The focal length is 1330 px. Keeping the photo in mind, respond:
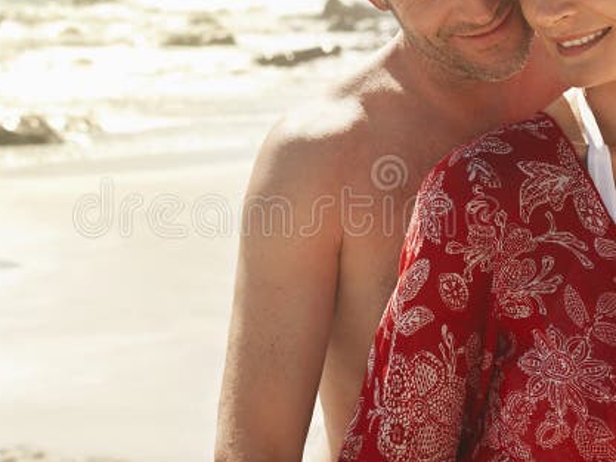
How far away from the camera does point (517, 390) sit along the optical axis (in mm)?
1839

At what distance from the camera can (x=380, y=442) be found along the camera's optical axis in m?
1.93

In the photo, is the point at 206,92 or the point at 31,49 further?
the point at 31,49

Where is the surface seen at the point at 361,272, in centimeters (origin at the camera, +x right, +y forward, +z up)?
(9, 223, -7)

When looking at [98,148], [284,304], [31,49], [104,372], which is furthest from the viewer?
[31,49]

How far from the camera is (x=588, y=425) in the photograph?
179 cm

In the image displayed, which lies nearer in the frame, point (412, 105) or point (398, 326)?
point (398, 326)

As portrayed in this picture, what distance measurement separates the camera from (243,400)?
218cm

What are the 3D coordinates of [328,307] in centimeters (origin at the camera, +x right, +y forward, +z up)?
(3, 221, -13)

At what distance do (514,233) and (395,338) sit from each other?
22 cm

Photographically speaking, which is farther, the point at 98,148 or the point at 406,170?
the point at 98,148

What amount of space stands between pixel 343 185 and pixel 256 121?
897cm

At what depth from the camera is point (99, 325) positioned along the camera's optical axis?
5916 millimetres

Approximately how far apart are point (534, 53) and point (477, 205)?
738 millimetres

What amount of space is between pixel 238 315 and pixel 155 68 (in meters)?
14.1

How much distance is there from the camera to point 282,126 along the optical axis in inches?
91.0

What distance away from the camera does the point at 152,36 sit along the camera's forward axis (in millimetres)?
20360

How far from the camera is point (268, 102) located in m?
12.6

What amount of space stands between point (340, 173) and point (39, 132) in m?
8.19

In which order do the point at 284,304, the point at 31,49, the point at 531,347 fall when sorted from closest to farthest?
the point at 531,347 < the point at 284,304 < the point at 31,49

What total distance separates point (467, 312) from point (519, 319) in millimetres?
72

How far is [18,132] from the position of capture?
10067mm

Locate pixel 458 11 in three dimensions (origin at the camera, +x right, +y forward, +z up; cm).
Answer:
(25, 223, 37)
